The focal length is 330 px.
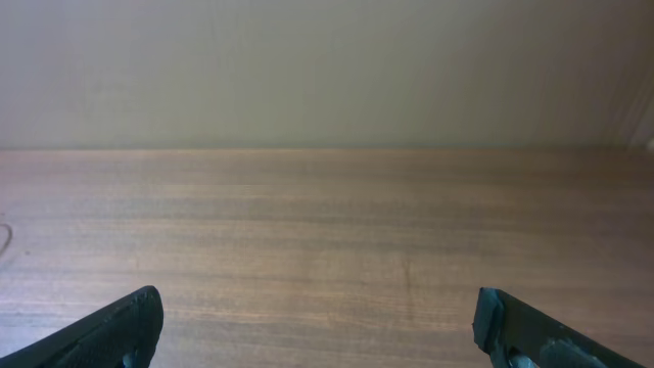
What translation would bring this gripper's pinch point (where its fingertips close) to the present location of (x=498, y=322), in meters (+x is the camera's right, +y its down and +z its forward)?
(0.046, 0.002, -0.008)

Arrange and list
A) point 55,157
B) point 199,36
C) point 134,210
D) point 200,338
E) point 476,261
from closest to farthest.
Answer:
point 200,338 → point 476,261 → point 134,210 → point 199,36 → point 55,157

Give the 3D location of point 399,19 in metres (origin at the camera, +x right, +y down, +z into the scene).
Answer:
(0.118, -0.256, 0.517)

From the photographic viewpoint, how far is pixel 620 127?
571mm

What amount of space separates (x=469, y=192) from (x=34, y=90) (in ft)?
2.569

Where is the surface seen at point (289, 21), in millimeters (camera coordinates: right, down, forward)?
(-55, -258, 529)

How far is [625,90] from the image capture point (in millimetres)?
542

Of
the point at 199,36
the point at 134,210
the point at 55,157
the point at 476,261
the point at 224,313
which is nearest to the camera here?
the point at 224,313

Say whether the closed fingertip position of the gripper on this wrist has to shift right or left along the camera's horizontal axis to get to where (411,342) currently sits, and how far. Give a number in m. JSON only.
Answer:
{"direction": "right", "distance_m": 0.072}

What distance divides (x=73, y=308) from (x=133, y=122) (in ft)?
1.373

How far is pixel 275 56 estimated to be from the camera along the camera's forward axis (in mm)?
556

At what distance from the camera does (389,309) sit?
29.9 cm

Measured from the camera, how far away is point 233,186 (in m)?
0.504

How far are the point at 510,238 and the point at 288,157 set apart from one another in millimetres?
363

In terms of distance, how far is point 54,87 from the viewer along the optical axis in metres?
0.608

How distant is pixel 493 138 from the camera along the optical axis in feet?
1.964

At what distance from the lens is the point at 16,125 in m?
0.651

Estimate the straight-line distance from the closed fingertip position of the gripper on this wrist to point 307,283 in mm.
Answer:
244

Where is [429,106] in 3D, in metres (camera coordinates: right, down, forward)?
(0.185, -0.134, 0.579)

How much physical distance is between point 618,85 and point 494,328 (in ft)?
2.164

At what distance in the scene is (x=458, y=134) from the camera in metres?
0.599

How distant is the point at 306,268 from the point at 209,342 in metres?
0.114

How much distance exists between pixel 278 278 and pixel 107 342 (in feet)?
0.892

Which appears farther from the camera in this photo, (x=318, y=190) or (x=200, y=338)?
(x=318, y=190)

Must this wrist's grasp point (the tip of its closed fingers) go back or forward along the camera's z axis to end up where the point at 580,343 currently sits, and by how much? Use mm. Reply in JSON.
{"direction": "back", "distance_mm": 32}

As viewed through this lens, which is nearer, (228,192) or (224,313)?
(224,313)

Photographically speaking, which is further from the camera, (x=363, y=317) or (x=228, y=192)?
(x=228, y=192)
